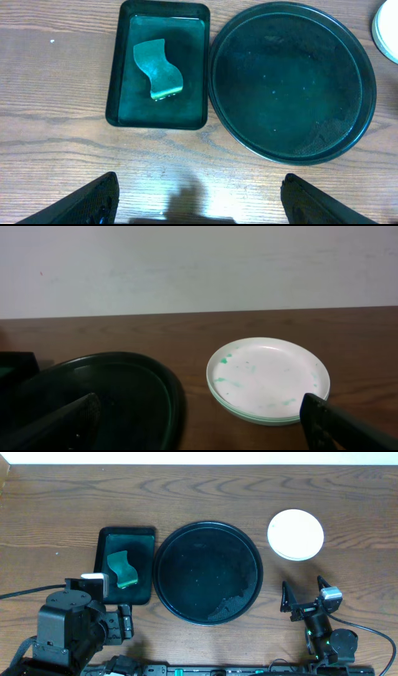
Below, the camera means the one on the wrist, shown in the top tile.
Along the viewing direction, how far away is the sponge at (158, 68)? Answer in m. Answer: 0.396 metres
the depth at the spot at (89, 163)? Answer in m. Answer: 0.382 metres
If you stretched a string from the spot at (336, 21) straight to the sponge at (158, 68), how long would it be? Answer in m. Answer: 0.415 metres
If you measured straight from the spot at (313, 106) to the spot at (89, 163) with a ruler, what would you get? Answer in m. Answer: 0.467 metres
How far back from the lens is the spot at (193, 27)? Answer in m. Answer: 0.450 metres
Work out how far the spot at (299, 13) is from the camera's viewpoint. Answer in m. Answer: 0.464 metres
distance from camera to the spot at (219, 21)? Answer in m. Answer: 0.459 metres
